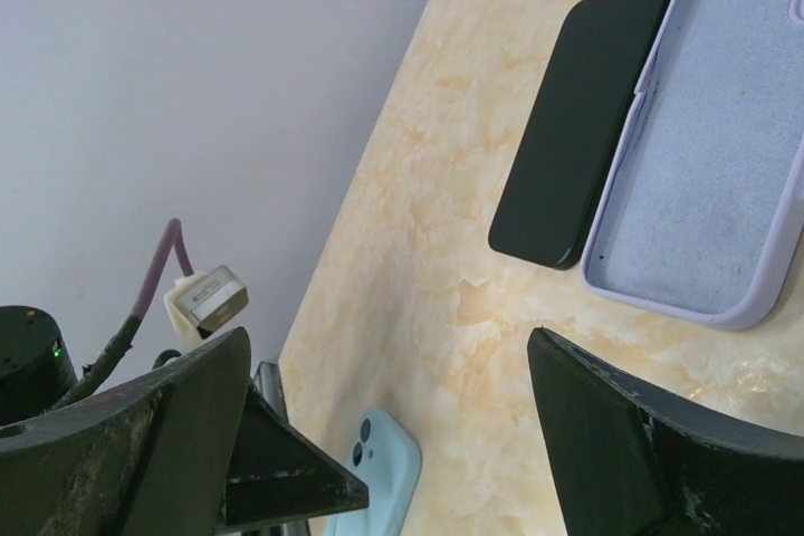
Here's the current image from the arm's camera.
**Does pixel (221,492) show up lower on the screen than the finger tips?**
Yes.

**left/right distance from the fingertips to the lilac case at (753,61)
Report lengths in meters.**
Looks like 0.132 m right.

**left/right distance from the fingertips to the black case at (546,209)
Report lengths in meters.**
Looks like 0.077 m right.

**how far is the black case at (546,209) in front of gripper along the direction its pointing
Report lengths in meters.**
About 0.101 m along the axis.

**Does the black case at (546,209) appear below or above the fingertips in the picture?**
The black case at (546,209) appears above the fingertips in the picture.

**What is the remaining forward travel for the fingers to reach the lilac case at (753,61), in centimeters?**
Approx. 9.0 cm.

